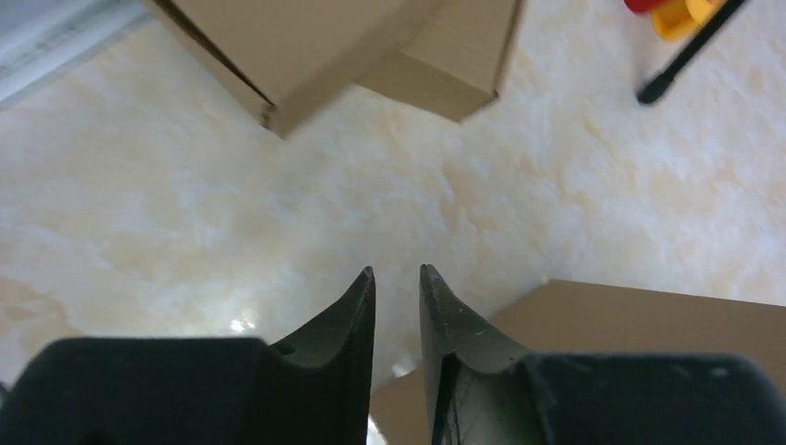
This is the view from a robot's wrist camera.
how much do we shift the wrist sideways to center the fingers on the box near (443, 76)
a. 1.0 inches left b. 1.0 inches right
b
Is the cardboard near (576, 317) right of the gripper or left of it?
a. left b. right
b
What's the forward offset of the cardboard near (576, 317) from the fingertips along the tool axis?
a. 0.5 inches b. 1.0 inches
b
